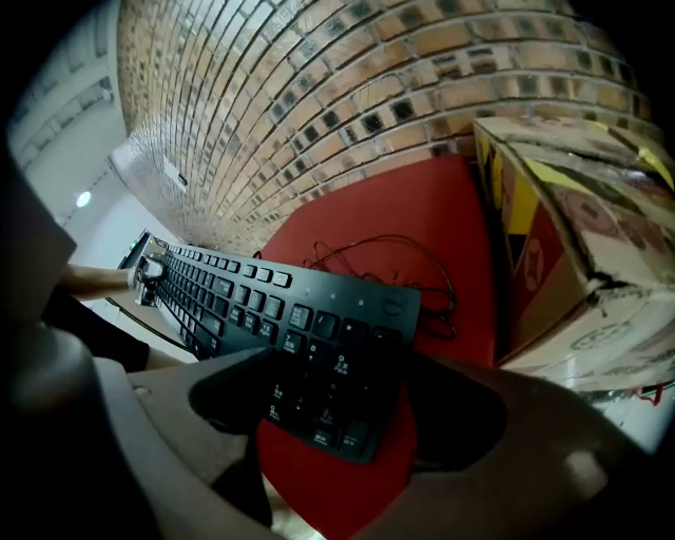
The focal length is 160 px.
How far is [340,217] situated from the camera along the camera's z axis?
0.351m

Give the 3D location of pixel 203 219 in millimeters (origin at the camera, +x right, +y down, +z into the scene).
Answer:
(-1445, -541, 1364)

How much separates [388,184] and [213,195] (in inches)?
46.01

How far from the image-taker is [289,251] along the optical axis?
0.389 metres

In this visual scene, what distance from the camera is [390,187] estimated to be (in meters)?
0.317

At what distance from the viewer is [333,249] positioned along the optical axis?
0.918 feet

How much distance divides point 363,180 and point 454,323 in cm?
44.7

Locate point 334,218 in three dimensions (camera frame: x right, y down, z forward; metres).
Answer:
(-0.007, -0.121, 0.363)

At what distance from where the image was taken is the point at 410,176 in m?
0.303

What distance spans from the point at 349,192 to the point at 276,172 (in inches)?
13.51

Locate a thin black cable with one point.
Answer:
(431, 288)

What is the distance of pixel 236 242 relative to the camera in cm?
144.7

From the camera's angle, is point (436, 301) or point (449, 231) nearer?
point (436, 301)

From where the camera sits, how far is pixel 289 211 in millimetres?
726

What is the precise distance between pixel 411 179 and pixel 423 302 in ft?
0.916

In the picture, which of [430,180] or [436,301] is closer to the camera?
[436,301]

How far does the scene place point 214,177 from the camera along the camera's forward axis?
70.8cm

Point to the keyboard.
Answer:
[315, 339]

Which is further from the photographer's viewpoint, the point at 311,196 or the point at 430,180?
the point at 311,196
